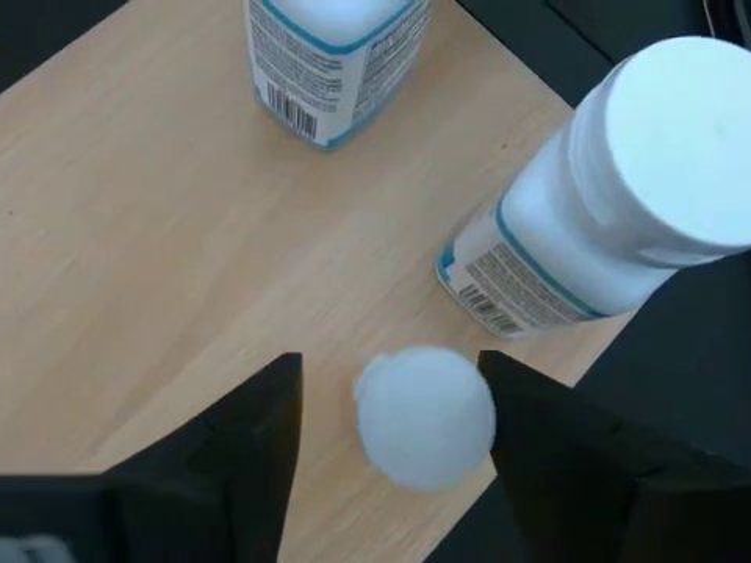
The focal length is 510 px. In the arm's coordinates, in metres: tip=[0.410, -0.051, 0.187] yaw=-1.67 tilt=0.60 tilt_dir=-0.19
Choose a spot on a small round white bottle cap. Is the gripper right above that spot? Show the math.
Small round white bottle cap: at (424, 413)
Spot straight below the gripper: (388, 368)
Error right in the picture ≈ 0.003 m
Error up in the picture ≈ -0.009 m
Picture right, in the arm's axes = (cos(yaw), sin(yaw)) = (cos(-1.67), sin(-1.67)) = (-0.099, -0.995)
Picture up, in the arm's axes = (-sin(yaw), cos(yaw)) = (0.995, -0.099)
Move = error right × picture right + error up × picture up = 0.003 × (-0.099, -0.995) + (-0.009) × (0.995, -0.099) = (-0.009, -0.002) m
Target = tip + move = (0.410, -0.051) + (-0.009, -0.002) = (0.401, -0.053) m
Length of the move = √((-0.009)² + (-0.002)²) = 0.009 m
Lined up (within 0.02 m)? 0.009 < 0.02, so yes
